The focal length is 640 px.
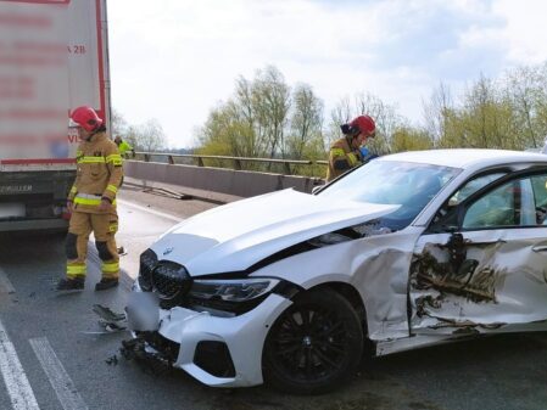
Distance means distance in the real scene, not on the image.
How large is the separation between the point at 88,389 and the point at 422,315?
2.09m

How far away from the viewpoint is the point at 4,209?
778 centimetres

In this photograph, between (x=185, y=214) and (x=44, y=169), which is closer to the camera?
(x=44, y=169)

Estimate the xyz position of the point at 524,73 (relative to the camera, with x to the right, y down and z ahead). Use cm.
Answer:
(1127, -591, 2837)

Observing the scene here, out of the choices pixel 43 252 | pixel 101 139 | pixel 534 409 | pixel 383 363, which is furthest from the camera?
pixel 43 252

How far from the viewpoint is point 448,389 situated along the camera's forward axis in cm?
390

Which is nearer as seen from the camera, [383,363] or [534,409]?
[534,409]

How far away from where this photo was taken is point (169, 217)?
12.2 metres

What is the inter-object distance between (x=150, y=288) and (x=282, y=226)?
0.94 metres

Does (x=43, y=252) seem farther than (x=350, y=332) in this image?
Yes

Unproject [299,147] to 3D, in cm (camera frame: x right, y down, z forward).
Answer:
(166, -371, 4163)

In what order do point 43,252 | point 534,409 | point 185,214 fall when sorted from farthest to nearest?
point 185,214, point 43,252, point 534,409

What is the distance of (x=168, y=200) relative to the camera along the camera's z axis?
15591mm

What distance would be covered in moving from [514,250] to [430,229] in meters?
0.63

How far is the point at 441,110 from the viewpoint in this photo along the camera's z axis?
2850 cm

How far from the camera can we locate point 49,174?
25.4 ft

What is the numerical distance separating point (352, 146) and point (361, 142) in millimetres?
114

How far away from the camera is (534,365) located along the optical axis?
431 centimetres

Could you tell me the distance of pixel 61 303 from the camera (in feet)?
19.5

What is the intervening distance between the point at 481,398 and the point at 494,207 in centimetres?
132

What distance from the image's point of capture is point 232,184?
15.2 meters

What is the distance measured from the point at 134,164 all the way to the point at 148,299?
62.5 ft

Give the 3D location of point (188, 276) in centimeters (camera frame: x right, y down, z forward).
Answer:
(-49, 42, 376)
